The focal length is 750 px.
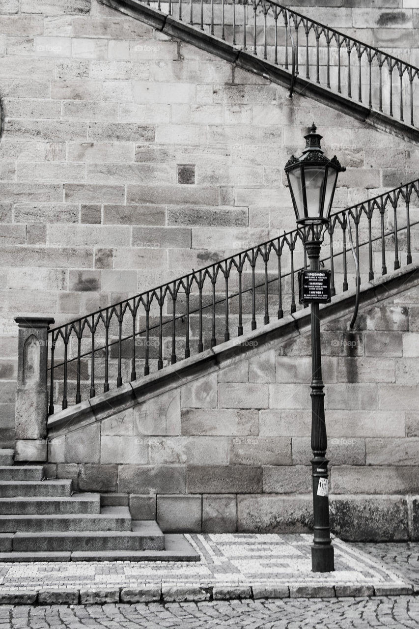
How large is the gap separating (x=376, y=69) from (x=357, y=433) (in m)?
7.31

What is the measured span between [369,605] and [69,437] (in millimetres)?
4473

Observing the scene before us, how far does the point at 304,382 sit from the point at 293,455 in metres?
0.97

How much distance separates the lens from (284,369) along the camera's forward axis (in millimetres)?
9875

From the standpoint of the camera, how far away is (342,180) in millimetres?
12539

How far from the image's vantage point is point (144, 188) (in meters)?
12.3

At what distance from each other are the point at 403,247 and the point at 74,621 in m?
8.61

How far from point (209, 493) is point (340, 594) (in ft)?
10.6

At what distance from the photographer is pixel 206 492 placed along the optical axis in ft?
31.8

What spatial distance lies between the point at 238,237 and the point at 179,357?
2244 millimetres

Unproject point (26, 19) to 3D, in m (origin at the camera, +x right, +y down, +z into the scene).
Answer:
(-3.03, -4.88, 12.48)

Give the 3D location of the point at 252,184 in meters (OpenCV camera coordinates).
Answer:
(0.71, -2.15, 12.45)

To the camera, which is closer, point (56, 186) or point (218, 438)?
point (218, 438)

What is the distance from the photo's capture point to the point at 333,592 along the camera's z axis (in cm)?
669

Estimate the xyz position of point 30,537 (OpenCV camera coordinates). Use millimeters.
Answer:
(-1886, 2355, 7945)

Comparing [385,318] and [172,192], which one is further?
[172,192]

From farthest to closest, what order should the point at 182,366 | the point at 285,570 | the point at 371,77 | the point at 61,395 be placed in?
the point at 371,77
the point at 61,395
the point at 182,366
the point at 285,570

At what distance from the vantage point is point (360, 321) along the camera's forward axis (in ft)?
32.8

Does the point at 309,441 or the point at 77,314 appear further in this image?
the point at 77,314

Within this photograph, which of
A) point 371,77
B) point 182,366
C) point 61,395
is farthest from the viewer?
point 371,77

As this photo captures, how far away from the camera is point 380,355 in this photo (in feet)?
32.9

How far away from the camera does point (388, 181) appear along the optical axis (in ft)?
41.3

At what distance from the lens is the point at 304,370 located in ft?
32.5
